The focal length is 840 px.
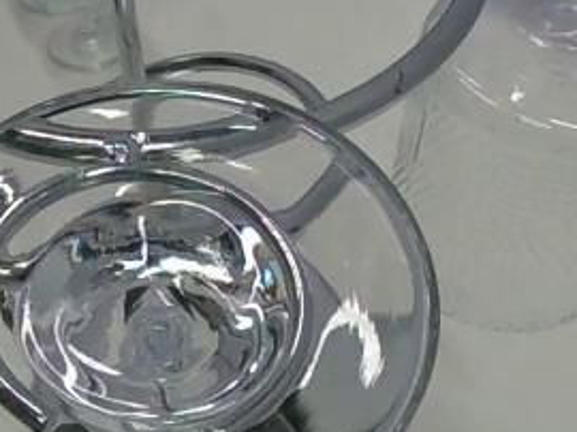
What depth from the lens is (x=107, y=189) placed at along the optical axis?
119 millimetres

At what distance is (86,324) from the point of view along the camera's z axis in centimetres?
11.1

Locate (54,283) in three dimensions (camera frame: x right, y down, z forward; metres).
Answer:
(-0.032, 0.009, 0.113)

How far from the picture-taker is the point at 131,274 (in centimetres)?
11.5

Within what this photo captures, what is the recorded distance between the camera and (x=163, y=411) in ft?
0.34

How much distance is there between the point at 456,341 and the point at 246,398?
294 mm

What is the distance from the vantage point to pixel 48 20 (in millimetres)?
558

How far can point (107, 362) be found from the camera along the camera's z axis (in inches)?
4.28

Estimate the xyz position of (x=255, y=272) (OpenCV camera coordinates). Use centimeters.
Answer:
(-0.5, 0.8, 11.7)

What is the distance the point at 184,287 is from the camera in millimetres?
115

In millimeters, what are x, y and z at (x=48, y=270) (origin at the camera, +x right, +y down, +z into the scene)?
(-33, 7, 113)

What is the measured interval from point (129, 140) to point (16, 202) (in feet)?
0.06

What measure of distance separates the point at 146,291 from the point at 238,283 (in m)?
0.01

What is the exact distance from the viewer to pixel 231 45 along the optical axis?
21.29 inches

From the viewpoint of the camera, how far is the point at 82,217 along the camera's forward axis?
117 mm
